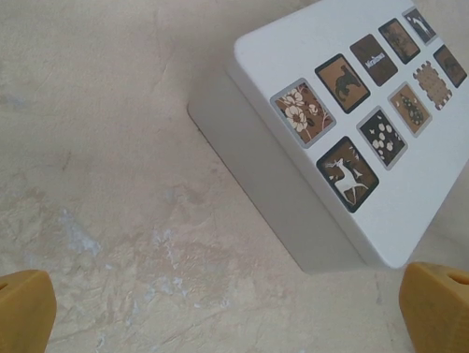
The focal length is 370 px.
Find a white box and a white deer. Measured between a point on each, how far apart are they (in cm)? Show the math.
White box: at (346, 208), depth ≈ 22.1 cm
White deer: at (348, 183), depth ≈ 22.9 cm
Offset in the image plane ≈ 1.5 cm
Depth offset = 22.9 - 22.1 = 0.8 cm
Straight-line distance = sqrt(offset in the image plane^2 + depth offset^2) = sqrt(1.5^2 + 0.8^2) = 1.7 cm
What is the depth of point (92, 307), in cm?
21.9
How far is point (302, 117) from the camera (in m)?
0.230
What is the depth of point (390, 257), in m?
0.223
